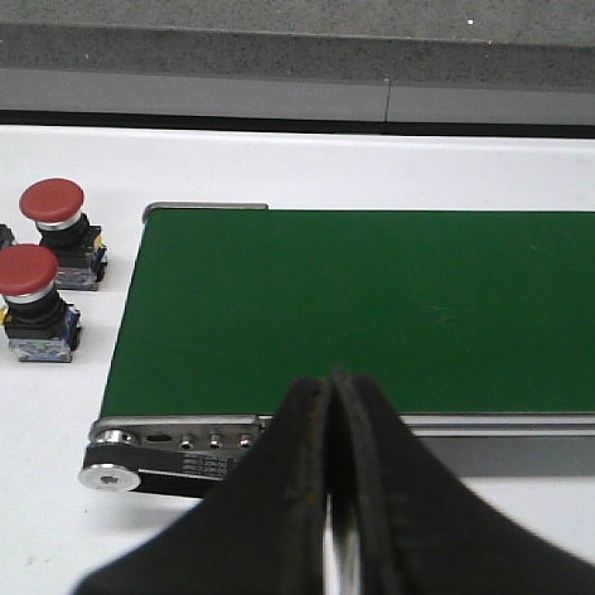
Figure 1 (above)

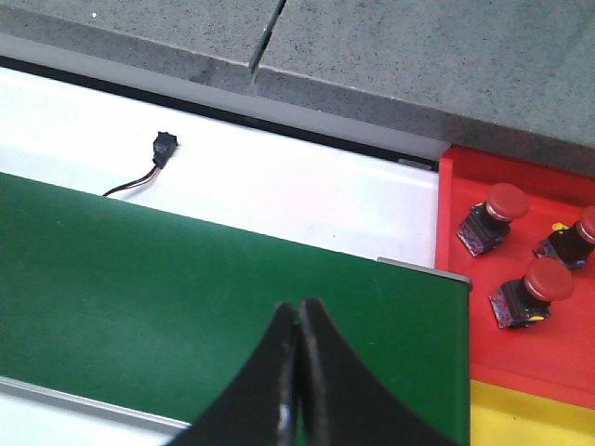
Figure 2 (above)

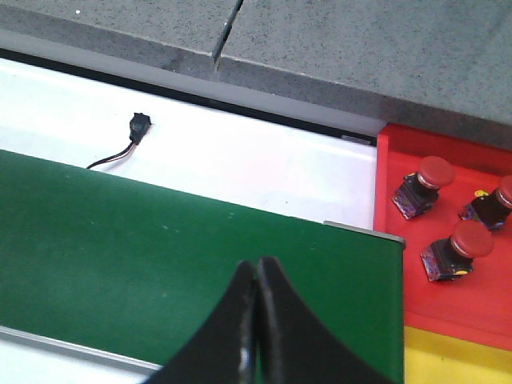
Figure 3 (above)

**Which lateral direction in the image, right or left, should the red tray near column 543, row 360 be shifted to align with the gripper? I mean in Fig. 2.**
left

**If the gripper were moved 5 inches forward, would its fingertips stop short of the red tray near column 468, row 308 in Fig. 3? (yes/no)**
Yes

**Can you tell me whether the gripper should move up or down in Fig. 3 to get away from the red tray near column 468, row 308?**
up

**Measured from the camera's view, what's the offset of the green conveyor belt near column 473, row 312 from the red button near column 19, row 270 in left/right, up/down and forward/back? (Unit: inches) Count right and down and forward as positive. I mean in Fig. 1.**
[10.1, 0.9, 0.2]

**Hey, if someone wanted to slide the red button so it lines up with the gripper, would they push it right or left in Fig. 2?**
left

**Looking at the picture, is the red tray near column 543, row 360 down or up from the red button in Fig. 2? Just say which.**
down

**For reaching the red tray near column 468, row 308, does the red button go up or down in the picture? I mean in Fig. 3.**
down

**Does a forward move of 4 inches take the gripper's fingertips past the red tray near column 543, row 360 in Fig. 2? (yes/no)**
No

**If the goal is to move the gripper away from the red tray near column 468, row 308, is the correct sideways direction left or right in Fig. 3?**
left

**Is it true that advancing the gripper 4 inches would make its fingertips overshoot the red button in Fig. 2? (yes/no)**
No

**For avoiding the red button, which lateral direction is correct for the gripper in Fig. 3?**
left

